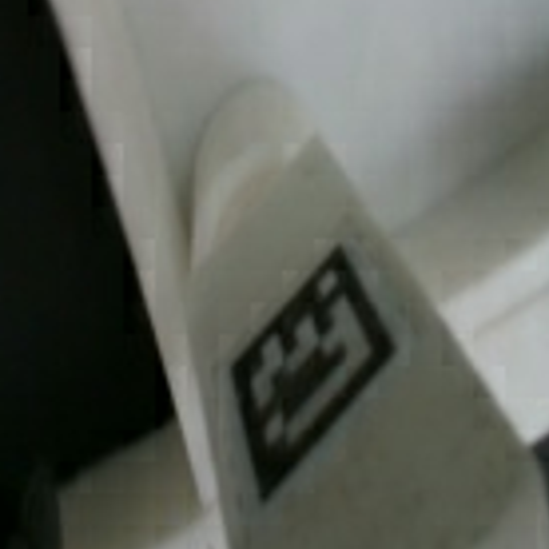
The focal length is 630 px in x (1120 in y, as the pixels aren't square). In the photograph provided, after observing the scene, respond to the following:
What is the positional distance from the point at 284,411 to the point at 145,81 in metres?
0.08

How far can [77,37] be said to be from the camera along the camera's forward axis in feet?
0.38

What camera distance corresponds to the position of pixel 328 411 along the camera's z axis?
0.08 meters

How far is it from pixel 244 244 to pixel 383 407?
4.1 centimetres

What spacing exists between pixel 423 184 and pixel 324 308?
0.251 ft

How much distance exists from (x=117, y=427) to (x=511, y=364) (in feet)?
0.33

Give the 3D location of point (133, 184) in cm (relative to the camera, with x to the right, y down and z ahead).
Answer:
(-2.8, -1.0, 12.5)

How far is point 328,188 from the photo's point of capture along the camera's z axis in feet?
0.35

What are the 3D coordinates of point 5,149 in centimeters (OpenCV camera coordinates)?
(-6.3, -1.7, 14.9)

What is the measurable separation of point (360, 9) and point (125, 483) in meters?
0.09

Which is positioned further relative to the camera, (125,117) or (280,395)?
(125,117)

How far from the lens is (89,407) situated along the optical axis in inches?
6.57

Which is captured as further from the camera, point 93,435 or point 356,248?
point 93,435

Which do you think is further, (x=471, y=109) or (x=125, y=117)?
(x=471, y=109)

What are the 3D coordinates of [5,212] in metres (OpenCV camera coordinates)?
(-0.064, -0.008, 0.152)

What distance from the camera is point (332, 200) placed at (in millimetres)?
104

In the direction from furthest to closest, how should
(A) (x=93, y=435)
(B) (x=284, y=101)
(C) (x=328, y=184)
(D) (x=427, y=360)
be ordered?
(A) (x=93, y=435) > (B) (x=284, y=101) > (C) (x=328, y=184) > (D) (x=427, y=360)

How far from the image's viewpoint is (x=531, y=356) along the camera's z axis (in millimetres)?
143

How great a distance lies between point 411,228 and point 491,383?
30 millimetres

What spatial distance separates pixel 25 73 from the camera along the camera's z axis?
145 millimetres

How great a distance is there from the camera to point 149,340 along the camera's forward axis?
164 millimetres

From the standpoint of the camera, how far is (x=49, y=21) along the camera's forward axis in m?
0.14

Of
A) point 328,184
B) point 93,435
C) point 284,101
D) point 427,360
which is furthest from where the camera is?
point 93,435
